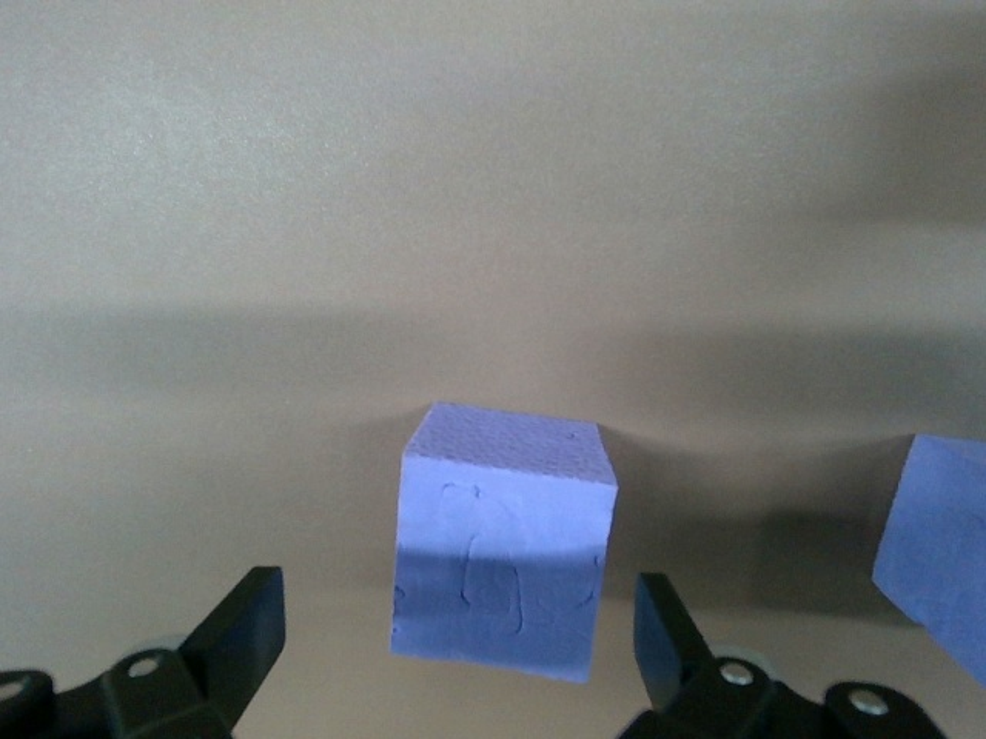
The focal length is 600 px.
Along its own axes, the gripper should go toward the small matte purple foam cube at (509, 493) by 13 mm right and 31 mm up.
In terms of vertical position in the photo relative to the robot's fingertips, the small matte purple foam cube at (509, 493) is further up.
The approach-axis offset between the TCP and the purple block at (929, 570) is 30 mm.
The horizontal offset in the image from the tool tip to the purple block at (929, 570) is 152 mm right.
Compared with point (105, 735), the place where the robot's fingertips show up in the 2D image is higher.
